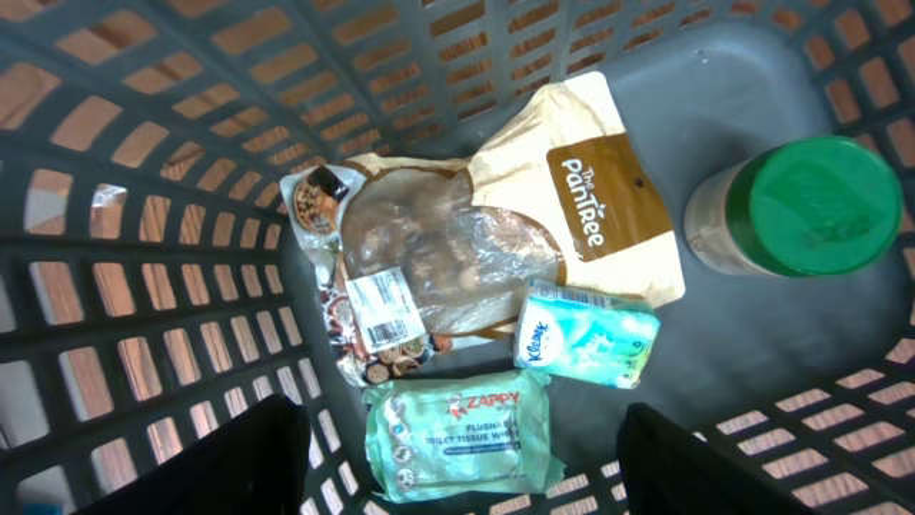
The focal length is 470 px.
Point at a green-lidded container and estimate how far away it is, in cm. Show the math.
Location: (795, 215)
Edge pixels: (786, 145), (799, 277)
Size in pixels = √((799 − 786)² + (277 − 145)²) = 133 px
Actual size ≈ 6.1 cm
Depth = focal length × actual size / size in pixels = 470 × 6.1 / 133 = 21.6 cm
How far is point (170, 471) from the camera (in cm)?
6.3
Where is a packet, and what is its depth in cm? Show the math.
Location: (455, 431)
Edge pixels: (367, 443), (549, 430)
Size in pixels = √((549 − 367)² + (443 − 430)²) = 182 px
Actual size ≈ 11.5 cm
Depth = focal length × actual size / size in pixels = 470 × 11.5 / 182 = 29.7 cm
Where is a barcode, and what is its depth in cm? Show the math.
Location: (386, 334)
Edge pixels: (371, 337), (407, 328)
Size in pixels = √((407 − 371)² + (337 − 328)²) = 37 px
Actual size ≈ 2.4 cm
Depth = focal length × actual size / size in pixels = 470 × 2.4 / 37 = 30.5 cm
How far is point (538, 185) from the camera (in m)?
0.269
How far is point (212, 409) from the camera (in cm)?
21.5
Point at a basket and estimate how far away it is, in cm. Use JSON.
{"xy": [179, 99], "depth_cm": 18.2}
